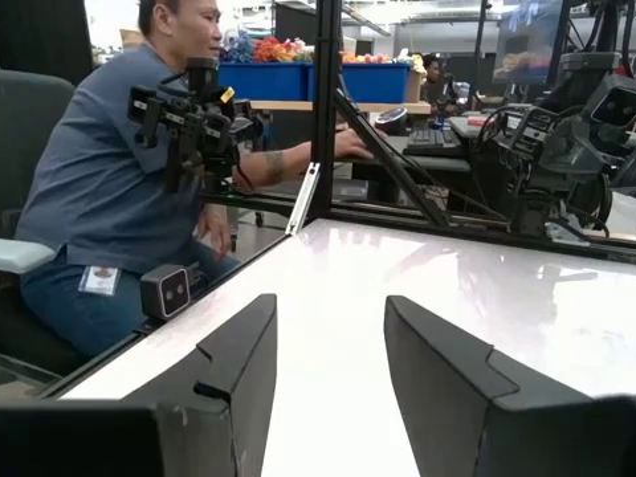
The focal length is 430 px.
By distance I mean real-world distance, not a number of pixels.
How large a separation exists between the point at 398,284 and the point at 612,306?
0.751ft

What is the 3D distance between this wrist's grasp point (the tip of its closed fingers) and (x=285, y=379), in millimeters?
247

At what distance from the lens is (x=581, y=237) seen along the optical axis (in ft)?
2.160

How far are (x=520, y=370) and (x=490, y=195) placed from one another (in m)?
0.736

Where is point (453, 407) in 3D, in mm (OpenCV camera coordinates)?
(22, 27, 70)

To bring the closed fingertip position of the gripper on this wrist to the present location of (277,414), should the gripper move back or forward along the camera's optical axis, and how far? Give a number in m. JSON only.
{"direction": "forward", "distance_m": 0.189}

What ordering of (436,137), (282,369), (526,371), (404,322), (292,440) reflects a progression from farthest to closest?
(436,137), (282,369), (292,440), (404,322), (526,371)

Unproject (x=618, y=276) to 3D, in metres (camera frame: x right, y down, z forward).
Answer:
(0.381, 0.048, 0.577)

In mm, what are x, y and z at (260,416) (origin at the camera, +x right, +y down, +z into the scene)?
(-11, 34, 81)

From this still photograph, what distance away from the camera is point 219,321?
1.354ft

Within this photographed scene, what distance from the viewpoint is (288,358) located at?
1.193 feet

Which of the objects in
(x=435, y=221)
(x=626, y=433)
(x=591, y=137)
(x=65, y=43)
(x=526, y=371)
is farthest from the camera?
(x=65, y=43)

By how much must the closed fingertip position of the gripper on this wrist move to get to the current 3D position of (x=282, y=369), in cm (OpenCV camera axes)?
(-3.1, 8.7, 24.0)

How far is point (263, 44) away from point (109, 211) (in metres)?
1.900

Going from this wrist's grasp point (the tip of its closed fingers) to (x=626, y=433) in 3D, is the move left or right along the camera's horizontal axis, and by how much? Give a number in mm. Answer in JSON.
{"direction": "right", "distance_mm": 25}

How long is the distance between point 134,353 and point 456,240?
0.507 meters

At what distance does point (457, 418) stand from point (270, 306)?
45mm

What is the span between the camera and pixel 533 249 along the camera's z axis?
662 millimetres

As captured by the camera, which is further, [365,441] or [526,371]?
[365,441]

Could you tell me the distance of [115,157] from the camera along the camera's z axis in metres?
0.654

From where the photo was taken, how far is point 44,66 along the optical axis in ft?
5.210

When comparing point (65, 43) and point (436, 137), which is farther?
point (65, 43)

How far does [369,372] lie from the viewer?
1.141ft

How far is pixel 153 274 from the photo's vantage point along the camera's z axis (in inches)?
15.73

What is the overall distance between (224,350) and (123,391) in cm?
28.3

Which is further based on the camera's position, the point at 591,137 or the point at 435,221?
the point at 435,221

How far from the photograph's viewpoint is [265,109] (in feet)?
7.251
